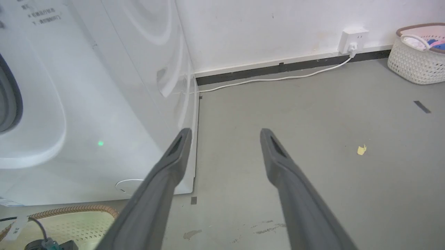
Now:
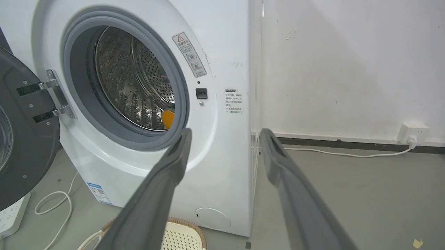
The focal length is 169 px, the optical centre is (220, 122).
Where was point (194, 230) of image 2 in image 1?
[110, 213]
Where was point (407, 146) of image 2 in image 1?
[348, 55]
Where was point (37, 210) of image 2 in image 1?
out of view
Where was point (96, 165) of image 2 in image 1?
out of view
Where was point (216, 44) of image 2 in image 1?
out of view
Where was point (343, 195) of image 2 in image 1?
[289, 120]
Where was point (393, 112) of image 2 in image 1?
[333, 18]
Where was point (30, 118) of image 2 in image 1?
out of view
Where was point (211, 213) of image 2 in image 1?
[137, 184]
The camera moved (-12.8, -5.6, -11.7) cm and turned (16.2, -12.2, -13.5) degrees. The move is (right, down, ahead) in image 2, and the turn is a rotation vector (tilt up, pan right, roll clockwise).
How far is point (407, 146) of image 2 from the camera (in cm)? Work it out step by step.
Same point in image 1: (348, 55)
Lens distortion: too large to triangulate
Depth by eye ≈ 74.9 cm
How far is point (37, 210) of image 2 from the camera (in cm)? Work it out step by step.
Same point in image 1: out of view, so can't triangulate
Depth by eye ≈ 68.8 cm
